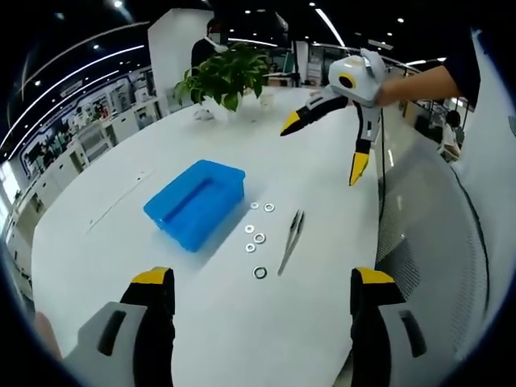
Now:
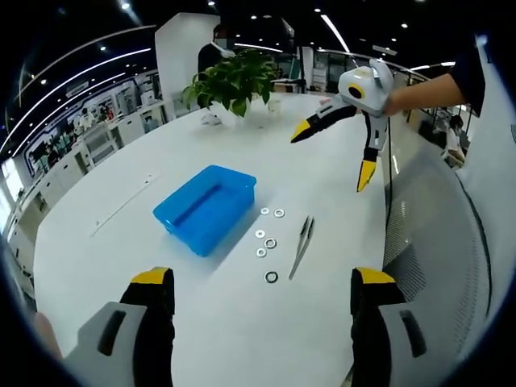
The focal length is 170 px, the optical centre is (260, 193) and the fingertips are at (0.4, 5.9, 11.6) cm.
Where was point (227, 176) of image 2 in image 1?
[217, 170]
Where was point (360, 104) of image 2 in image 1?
[351, 94]
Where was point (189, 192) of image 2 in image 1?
[179, 187]
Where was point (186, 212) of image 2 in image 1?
[176, 208]
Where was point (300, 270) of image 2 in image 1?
[290, 265]
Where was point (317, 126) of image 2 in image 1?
[307, 119]
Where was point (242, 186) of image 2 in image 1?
[231, 180]
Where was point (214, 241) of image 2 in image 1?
[203, 236]
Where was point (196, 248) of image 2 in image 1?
[185, 244]
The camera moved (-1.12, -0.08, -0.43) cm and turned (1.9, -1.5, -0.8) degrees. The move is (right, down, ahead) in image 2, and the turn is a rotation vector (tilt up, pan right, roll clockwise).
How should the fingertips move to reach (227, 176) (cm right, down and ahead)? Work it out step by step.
In image 1: (217, 170)
Lens distortion: small
With the camera's turn undone = (217, 170) rotated by (-1.9, 1.5, 0.8) degrees = (222, 175)
Shift in x = 222 - 227 = -5 px, too small to triangulate
Estimated depth ≈ 34.8 cm
Right of the camera ≈ -6.9 cm
Down from the camera ≈ -3.7 cm
Offset = (right, down, depth) - fingertips = (-6.9, -3.7, 34.8) - (0.4, 5.9, 11.6) = (-7.3, -9.6, 23.2) cm
Would the fingertips close on that exact spot? no
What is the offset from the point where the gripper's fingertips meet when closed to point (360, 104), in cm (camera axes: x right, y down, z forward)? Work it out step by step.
In image 1: (351, 94)
Lens distortion: too large to triangulate
Estimated depth ≈ 20.2 cm
Right of the camera ≈ 15.4 cm
Down from the camera ≈ -13.8 cm
Offset = (right, down, depth) - fingertips = (15.4, -13.8, 20.2) - (0.4, 5.9, 11.6) = (15.0, -19.7, 8.6) cm
Would the fingertips close on that exact spot? no
